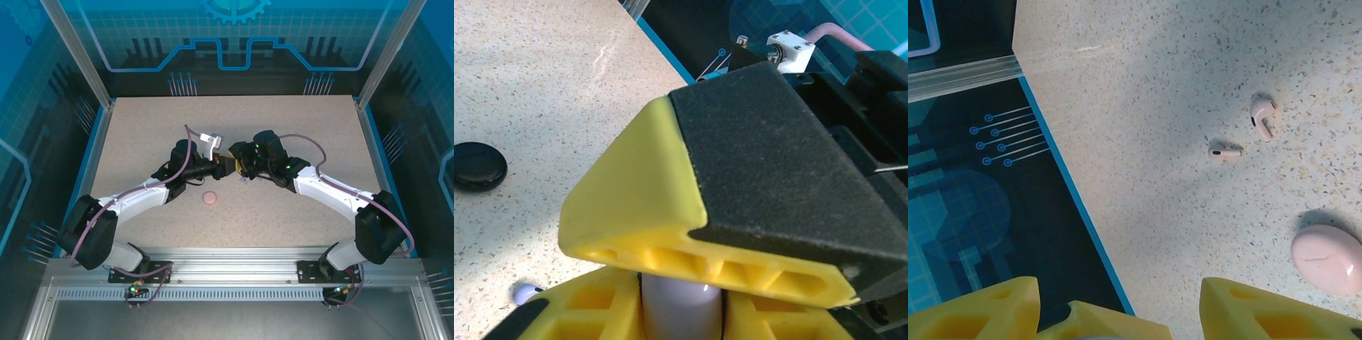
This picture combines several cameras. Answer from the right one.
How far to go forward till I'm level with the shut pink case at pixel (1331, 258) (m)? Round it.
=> 0.10 meters from the fingertips.
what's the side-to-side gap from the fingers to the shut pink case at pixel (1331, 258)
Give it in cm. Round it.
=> Should be 14 centimeters to the right.
